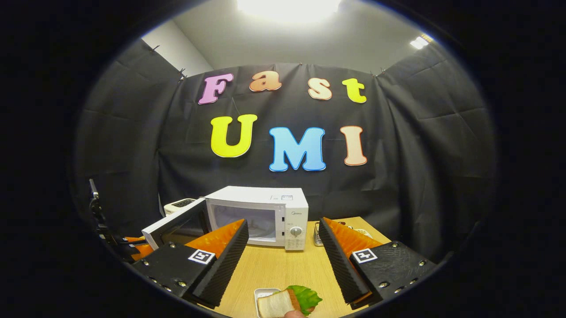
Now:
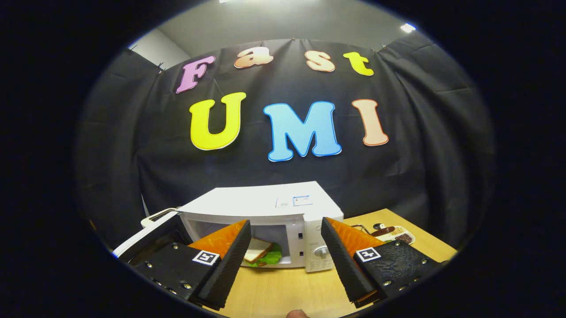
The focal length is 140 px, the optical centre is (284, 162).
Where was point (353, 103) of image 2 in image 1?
[341, 129]
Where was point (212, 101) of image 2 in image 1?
[230, 118]
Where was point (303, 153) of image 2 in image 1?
[295, 167]
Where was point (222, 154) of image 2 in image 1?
[234, 161]
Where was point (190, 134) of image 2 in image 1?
[211, 143]
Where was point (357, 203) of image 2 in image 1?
[333, 209]
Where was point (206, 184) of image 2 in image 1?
[218, 183]
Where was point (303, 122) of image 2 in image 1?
[298, 143]
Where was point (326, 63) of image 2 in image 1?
[324, 91]
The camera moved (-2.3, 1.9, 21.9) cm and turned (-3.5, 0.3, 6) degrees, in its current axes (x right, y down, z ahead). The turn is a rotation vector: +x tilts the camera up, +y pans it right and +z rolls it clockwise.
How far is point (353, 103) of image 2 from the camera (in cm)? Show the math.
Same point in image 1: (341, 129)
Lens distortion: too large to triangulate
Depth by eye ≈ 62.9 cm
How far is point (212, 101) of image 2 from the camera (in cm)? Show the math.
Same point in image 1: (230, 118)
Lens distortion: too large to triangulate
Depth by eye ≈ 60.1 cm
